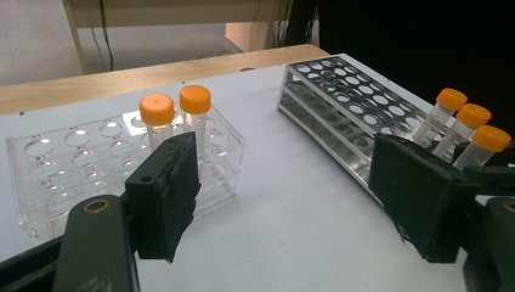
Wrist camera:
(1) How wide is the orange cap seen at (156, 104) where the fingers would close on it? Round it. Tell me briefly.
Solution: The physical width of the orange cap seen at (156, 104) comes out to 2 centimetres.
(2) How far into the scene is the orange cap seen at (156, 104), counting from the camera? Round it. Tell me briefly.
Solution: The z-distance from the camera to the orange cap seen at (156, 104) is 16 centimetres.
